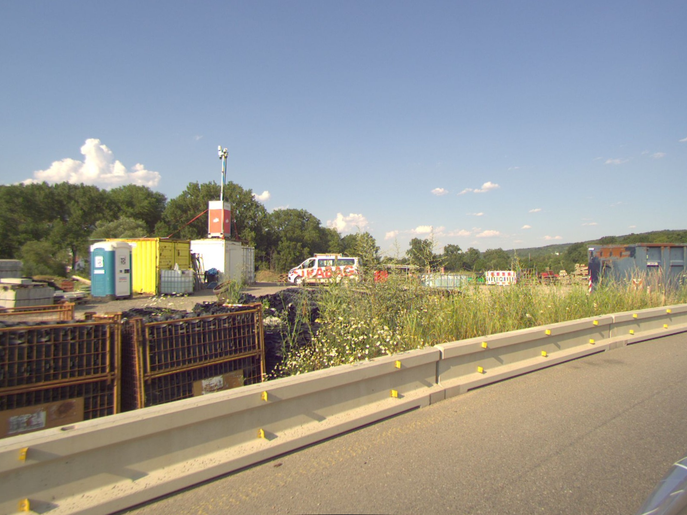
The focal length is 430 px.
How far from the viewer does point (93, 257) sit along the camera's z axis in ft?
56.3

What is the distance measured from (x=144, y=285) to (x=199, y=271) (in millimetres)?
3031

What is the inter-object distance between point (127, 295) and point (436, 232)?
16238 mm

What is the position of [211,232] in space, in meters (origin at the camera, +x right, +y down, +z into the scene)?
(-8.20, -1.46, 26.35)

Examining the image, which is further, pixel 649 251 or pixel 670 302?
pixel 649 251

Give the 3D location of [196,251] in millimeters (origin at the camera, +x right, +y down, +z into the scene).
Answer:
(-8915, -374, 25895)

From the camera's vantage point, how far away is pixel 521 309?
21.5 feet

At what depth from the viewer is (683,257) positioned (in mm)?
15499

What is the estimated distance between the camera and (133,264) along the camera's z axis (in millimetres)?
20028

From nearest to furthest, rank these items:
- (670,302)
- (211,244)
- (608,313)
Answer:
(608,313) → (670,302) → (211,244)

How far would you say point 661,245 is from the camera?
1528cm

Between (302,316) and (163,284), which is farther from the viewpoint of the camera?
(163,284)

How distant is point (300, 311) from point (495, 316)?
10.4ft

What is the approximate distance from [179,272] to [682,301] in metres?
17.8

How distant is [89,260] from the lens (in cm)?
1721

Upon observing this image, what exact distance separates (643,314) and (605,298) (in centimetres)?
63

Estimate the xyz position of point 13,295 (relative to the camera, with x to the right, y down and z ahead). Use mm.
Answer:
(-9985, 1102, 12942)

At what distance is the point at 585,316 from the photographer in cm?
650

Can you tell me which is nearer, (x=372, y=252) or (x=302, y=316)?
(x=372, y=252)

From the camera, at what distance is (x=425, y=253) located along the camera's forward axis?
5.03 meters

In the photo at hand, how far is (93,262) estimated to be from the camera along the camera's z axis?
56.2ft

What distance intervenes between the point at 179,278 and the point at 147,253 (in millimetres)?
2051

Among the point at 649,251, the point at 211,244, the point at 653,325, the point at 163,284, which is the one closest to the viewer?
the point at 653,325
